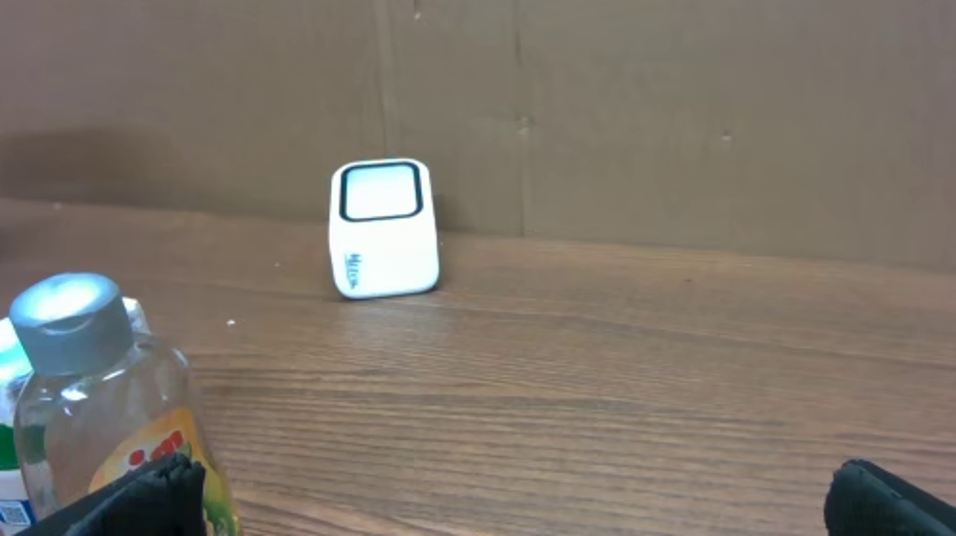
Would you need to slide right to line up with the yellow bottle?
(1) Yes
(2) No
2
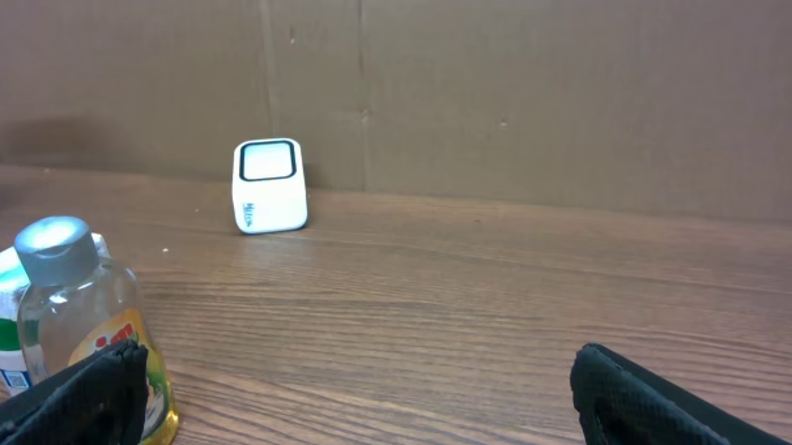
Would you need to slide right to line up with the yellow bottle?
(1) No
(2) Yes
1
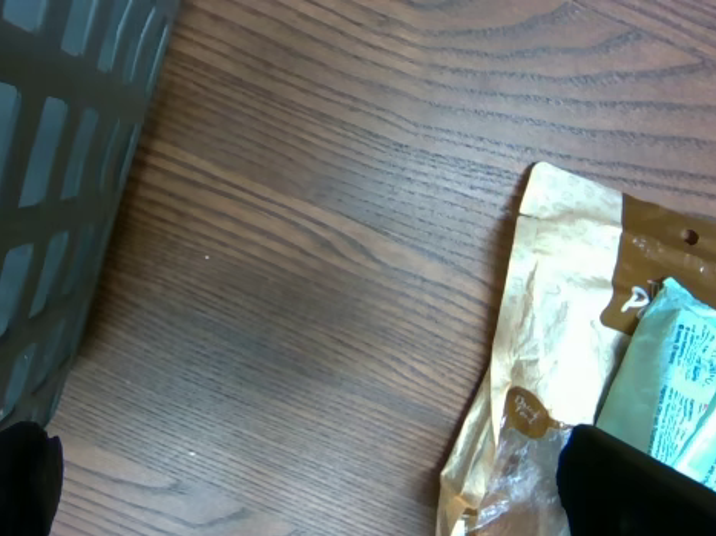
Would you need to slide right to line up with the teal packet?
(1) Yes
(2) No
1
